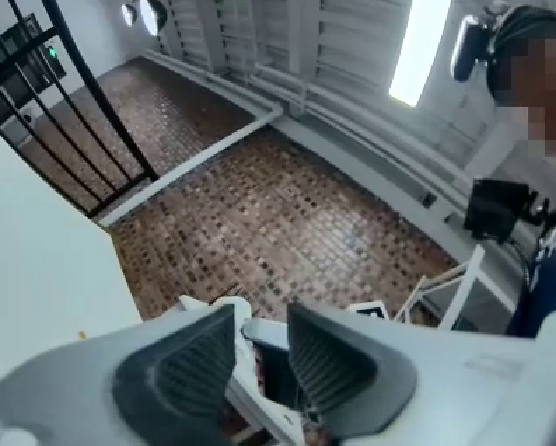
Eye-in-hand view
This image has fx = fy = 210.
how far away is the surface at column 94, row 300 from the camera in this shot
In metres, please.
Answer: 0.29 meters.
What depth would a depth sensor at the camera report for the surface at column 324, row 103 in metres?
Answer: 2.00 meters.
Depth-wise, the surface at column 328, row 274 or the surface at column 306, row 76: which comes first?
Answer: The surface at column 328, row 274.
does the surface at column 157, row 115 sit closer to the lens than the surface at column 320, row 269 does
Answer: No.
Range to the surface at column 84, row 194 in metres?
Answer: 1.65 meters.
